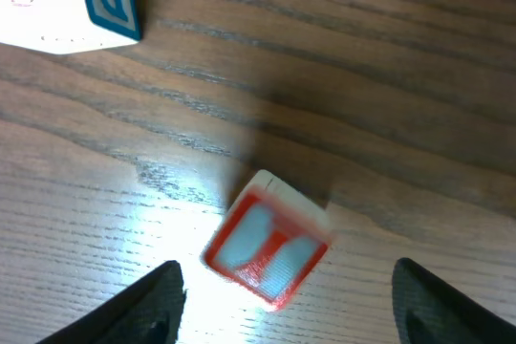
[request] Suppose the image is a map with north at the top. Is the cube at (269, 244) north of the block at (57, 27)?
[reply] no
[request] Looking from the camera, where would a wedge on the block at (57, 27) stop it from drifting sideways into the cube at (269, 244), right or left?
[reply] right
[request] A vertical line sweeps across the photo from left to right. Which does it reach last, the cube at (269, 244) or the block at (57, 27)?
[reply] the cube
